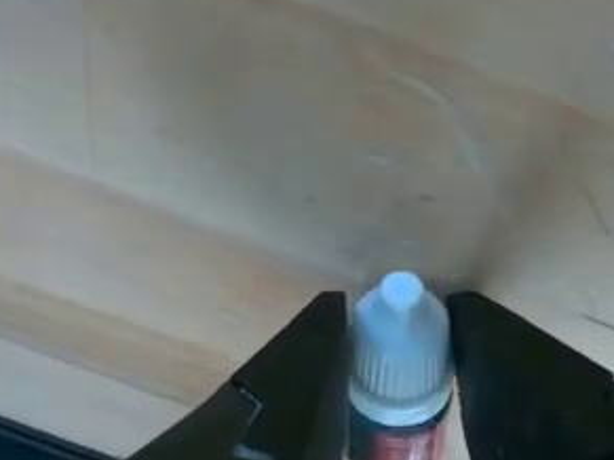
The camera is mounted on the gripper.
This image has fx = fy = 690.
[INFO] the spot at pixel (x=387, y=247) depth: 10.0 centimetres
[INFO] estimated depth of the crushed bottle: No crushed bottle in view
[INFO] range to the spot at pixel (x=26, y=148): 10.5 centimetres
